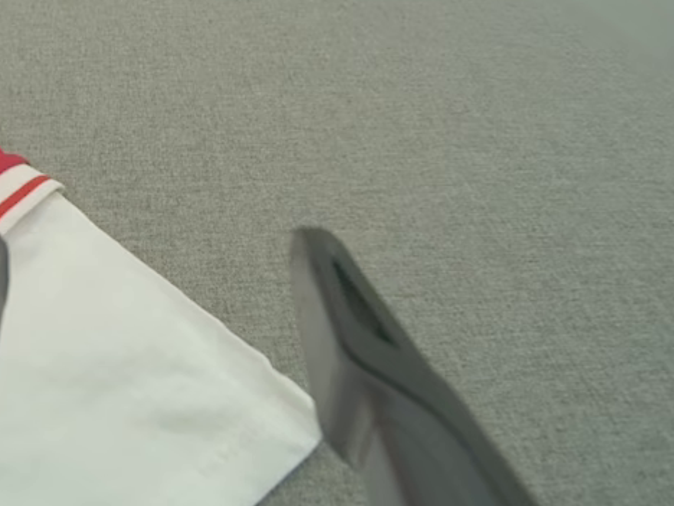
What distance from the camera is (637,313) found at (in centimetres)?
26.2

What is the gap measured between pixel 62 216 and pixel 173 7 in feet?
0.623

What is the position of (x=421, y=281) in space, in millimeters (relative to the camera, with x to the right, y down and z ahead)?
(25, 9, 249)

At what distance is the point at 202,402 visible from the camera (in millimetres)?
192

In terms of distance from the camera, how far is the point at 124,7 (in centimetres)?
36.2

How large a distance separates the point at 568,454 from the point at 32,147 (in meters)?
0.199

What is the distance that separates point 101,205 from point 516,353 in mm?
138

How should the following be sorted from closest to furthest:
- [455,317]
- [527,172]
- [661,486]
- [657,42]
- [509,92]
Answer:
[661,486]
[455,317]
[527,172]
[509,92]
[657,42]

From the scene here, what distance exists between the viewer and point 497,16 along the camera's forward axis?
1.417ft

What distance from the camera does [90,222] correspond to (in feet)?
0.743

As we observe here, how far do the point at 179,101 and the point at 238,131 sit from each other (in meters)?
0.032

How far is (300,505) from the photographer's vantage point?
0.613ft

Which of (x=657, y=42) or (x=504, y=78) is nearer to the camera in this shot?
(x=504, y=78)

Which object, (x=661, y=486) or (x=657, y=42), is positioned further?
(x=657, y=42)

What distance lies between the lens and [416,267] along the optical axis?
25.4cm

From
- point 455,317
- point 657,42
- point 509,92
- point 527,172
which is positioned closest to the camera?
point 455,317

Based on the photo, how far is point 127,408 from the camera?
0.187 metres

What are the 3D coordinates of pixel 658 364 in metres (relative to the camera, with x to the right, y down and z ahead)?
(0.091, 0.032, 0.248)

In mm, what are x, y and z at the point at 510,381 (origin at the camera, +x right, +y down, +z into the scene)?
(47, 36, 230)

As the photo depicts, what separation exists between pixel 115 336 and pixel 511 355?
4.60 inches

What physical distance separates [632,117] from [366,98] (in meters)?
0.121

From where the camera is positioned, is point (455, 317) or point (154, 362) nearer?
point (154, 362)

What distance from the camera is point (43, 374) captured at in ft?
0.613
